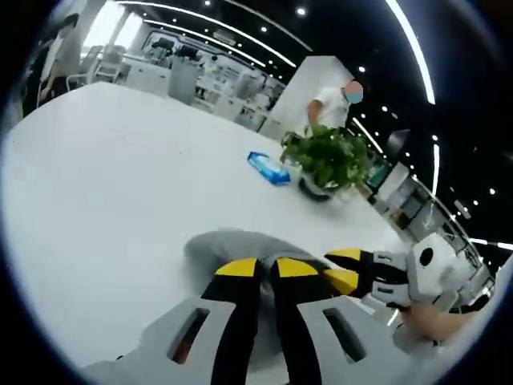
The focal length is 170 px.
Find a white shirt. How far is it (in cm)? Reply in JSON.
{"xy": [335, 104], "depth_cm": 142.4}
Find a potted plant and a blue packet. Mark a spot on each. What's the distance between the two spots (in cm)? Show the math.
Potted plant: at (332, 156), depth: about 59.9 cm
Blue packet: at (269, 168), depth: about 61.8 cm
Difference in the image plane: about 24.1 cm
Depth difference = 61.8 - 59.9 = 1.9 cm
Distance = sqrt(difference in the image plane^2 + depth difference^2) = sqrt(24.1^2 + 1.9^2) = 24.2 cm
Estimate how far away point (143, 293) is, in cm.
14.2
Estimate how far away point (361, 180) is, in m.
0.64
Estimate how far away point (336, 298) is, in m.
0.06
